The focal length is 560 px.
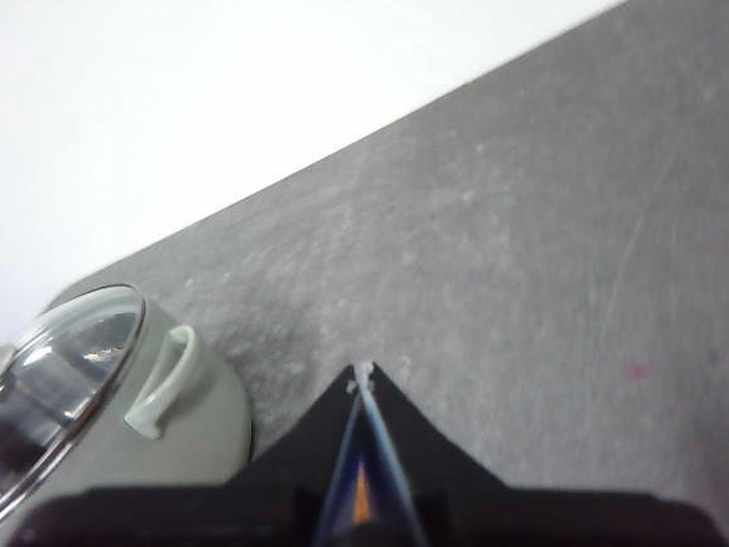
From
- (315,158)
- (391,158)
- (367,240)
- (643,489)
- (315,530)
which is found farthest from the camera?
(315,158)

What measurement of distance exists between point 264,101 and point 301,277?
331 mm

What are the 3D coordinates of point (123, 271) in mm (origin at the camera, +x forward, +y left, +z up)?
(956, 410, 3)

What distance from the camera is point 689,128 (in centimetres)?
43.5

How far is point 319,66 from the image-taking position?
2.499 feet

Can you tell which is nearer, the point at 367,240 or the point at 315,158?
the point at 367,240

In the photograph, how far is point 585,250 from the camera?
40.0 centimetres

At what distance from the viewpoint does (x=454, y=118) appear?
0.682 metres

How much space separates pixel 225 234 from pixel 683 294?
0.631 m

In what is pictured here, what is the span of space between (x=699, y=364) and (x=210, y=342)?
1.510 feet

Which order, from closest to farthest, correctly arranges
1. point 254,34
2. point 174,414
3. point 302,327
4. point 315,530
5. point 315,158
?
point 315,530, point 174,414, point 302,327, point 254,34, point 315,158

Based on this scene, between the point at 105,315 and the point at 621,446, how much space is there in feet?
1.275

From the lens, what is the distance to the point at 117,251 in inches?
39.92

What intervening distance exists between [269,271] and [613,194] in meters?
0.380

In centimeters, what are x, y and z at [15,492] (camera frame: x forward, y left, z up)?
(29.3, 18.2, -11.5)

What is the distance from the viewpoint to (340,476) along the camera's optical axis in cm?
9.1

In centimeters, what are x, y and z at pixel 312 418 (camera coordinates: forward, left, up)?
(10.0, 0.9, -2.6)

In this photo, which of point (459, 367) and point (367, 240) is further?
point (367, 240)

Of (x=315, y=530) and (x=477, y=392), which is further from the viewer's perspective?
(x=477, y=392)

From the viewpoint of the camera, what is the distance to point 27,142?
0.884 m

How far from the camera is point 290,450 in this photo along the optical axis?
8.8 cm

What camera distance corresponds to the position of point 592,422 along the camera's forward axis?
1.000 feet

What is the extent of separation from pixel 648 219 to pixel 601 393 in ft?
0.472
